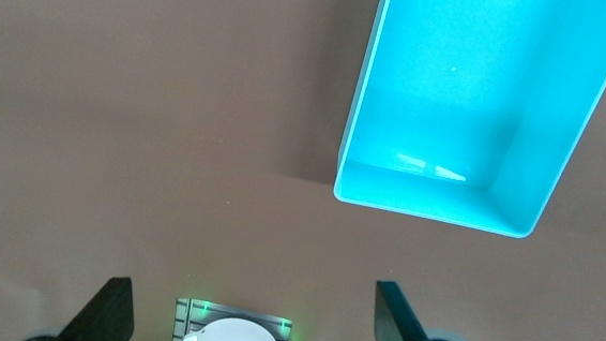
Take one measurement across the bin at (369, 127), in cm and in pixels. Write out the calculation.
True size ≈ 24.0 cm
Opposite edges: (368, 45), (601, 94)
Size in the image = √((601 − 368)² + (94 − 45)²) = 238 px
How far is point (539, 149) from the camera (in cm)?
49.0
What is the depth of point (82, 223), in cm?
65.2
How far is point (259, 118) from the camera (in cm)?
56.6
